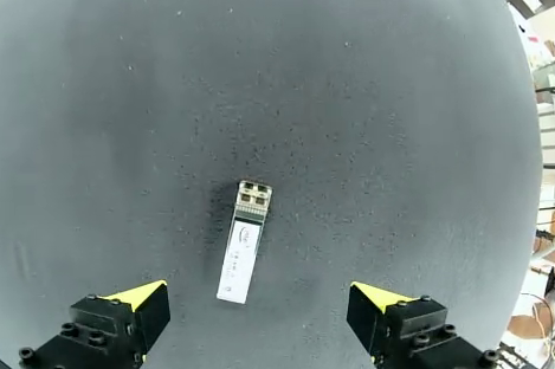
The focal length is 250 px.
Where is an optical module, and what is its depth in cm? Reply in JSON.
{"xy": [243, 241], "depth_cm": 10.6}
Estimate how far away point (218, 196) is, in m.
0.111
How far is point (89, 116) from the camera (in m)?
0.107
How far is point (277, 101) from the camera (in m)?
0.110
